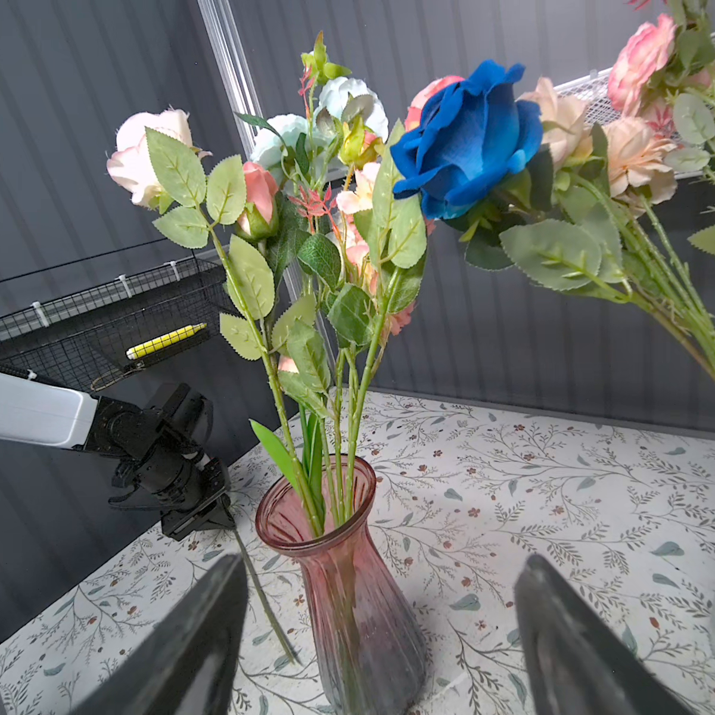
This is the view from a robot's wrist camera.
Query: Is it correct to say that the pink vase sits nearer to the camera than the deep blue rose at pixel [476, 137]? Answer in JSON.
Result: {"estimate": "no"}
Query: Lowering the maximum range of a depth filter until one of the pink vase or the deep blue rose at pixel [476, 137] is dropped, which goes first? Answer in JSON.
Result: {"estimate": "the pink vase"}
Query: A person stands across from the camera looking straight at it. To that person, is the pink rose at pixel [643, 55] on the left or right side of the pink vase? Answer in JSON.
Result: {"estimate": "left"}
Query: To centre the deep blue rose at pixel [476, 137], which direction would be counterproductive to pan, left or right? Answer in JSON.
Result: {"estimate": "left"}
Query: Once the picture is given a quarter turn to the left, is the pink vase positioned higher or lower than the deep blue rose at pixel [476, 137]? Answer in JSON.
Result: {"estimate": "lower"}
